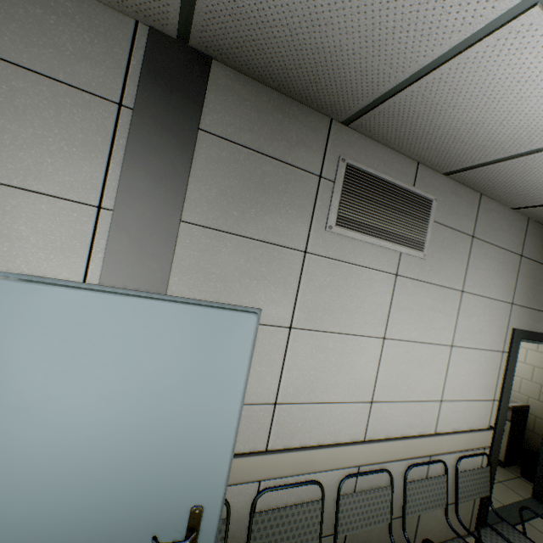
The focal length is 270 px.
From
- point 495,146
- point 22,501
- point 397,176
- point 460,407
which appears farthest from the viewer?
point 460,407

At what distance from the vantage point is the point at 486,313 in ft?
8.36

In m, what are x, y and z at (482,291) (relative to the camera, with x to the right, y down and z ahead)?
(1.94, 0.18, 2.50)

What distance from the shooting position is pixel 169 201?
4.43ft

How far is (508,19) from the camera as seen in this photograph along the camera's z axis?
0.96 m

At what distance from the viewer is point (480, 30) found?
39.8 inches

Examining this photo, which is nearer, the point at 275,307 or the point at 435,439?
the point at 275,307

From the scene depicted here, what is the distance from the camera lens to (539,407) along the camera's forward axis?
4.25 meters

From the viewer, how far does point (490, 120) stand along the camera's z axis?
1448 millimetres

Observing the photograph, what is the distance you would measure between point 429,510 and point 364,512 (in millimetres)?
726

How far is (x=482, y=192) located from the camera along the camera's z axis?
2.31 metres

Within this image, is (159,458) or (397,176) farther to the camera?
(397,176)

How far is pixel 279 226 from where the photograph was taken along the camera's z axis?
5.36 ft

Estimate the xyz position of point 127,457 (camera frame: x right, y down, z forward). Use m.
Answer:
(-0.65, 0.84, 1.22)

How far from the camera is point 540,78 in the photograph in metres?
1.14

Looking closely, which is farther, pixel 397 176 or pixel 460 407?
pixel 460 407

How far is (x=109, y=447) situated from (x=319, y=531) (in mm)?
1523

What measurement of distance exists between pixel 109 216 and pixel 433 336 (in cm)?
247

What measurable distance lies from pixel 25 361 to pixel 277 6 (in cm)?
171

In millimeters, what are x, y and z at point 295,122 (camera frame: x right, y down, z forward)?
(145, -892, 1626)

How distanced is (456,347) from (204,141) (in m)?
2.60

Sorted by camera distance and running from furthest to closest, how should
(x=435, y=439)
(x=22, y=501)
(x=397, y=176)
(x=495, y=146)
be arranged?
1. (x=435, y=439)
2. (x=397, y=176)
3. (x=495, y=146)
4. (x=22, y=501)

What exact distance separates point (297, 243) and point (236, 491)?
1553mm
